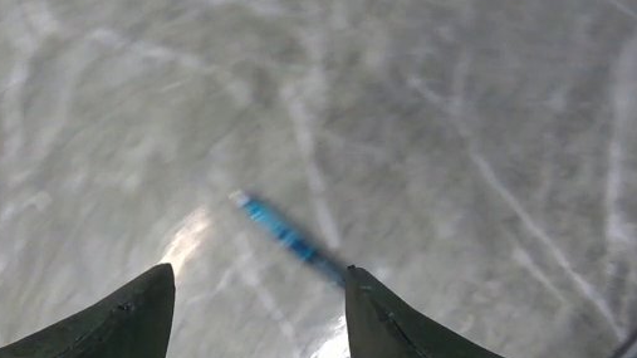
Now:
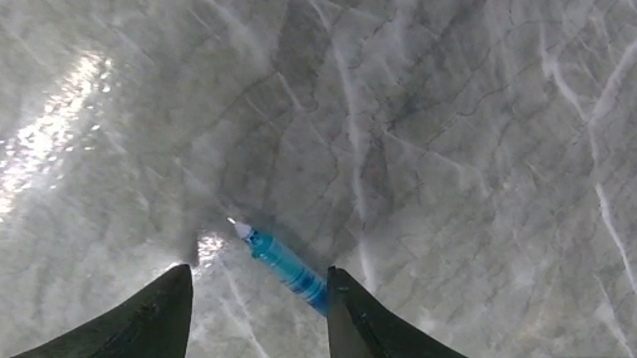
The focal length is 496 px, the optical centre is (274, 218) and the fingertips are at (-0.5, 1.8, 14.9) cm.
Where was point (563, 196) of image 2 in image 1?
[452, 164]
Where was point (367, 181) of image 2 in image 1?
[316, 165]
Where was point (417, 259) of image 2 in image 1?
[362, 218]
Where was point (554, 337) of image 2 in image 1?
[487, 281]
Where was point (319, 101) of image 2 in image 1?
[279, 118]
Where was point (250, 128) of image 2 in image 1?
[242, 138]
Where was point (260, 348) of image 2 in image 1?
[268, 295]
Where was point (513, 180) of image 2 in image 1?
[412, 156]
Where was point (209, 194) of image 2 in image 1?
[223, 180]
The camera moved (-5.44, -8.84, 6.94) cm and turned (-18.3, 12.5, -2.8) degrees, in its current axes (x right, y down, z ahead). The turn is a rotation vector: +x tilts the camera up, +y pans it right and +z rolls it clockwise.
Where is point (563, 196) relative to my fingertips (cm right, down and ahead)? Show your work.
Match in image 1: (452, 164)
Lens distortion: small
Corrected for the turn = (452, 164) rotated by (18.3, -12.5, 2.8) degrees = (353, 6)
Disparity in x = 353 - 563 = -210 px
Pixels from centre = 353 - 274 = 79 px
Depth = (focal length × move right - pixels from centre × move ahead) / disparity = (496 × (-5.44) - 79 × 6.94) / (-210) = (-2698.24 - 548.26) / (-210) = -3246.5 / (-210) = 15.5 cm
Right of the camera = (x - centre x) × depth / focal length = (563 - 274) × 15.5 / 496 = 9.0 cm
Down from the camera = (y - centre y) × depth / focal length = (196 - 218) × 15.5 / 496 = -0.7 cm
From the fingertips = (right, down, depth) - fingertips = (9.0, -0.7, 15.5) - (-0.5, 1.8, 14.9) = (9.5, -2.5, 0.6) cm
Would the fingertips close on that exact spot? no
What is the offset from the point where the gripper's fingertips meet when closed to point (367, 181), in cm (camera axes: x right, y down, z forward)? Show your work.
Match in image 1: (316, 165)
Lens distortion: small
Corrected for the turn = (316, 165) rotated by (18.3, -12.5, 2.8) degrees = (212, -9)
Disparity in y = -9 - 181 = -190 px
Pixels from centre = -9 - 218 = -227 px
Depth = (focal length × move down - pixels from centre × move ahead) / disparity = (496 × (-8.84) - (-227) × 6.94) / (-190) = (-4384.64 - (-1575.38)) / (-190) = -2809.26 / (-190) = 14.8 cm
Right of the camera = (x - centre x) × depth / focal length = (367 - 274) × 14.8 / 496 = 2.8 cm
Down from the camera = (y - centre y) × depth / focal length = (181 - 218) × 14.8 / 496 = -1.1 cm
From the fingertips = (right, down, depth) - fingertips = (2.8, -1.1, 14.8) - (-0.5, 1.8, 14.9) = (3.3, -2.9, -0.1) cm
Would the fingertips close on that exact spot? no
